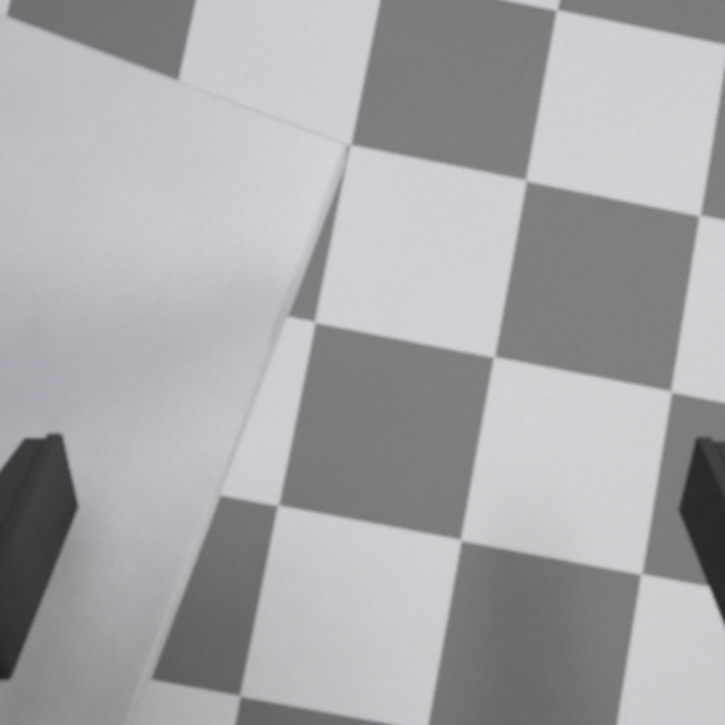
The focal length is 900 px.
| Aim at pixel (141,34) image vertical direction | up |
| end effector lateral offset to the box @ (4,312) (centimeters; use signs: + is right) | -8.2 |
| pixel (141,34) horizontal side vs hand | left |
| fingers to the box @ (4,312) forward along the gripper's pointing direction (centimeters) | 6.5 |
